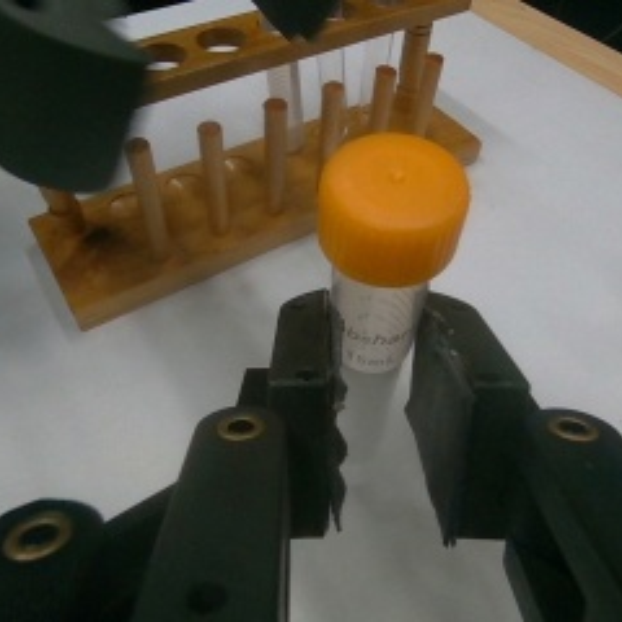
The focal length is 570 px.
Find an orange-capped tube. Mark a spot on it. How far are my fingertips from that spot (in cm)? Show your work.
Where the fingertips would meet: pixel (362, 343), depth ~ 11.2 cm
Orange-capped tube: pixel (392, 185), depth ~ 6.3 cm
Forward = object depth - fingertip depth = 6.3 - 11.2 = -4.9 cm
Right of the fingertips ~ -0.1 cm
Down from the fingertips ~ -2.0 cm
Total distance = sqrt(forward**2 + right**2 + down**2) = sqrt((-4.9)**2 + (-0.1)**2 + (-2.0)**2) = 5.3 cm
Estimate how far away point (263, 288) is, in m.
0.268
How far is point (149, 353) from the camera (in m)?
0.242
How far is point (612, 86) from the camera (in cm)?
44.0
